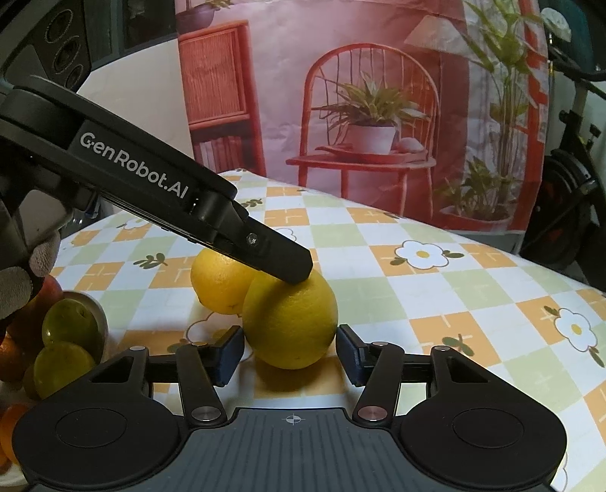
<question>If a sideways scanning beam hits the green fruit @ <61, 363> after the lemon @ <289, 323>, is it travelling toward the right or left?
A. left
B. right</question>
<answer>A</answer>
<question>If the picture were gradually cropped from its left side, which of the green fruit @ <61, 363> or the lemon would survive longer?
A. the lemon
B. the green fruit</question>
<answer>A</answer>
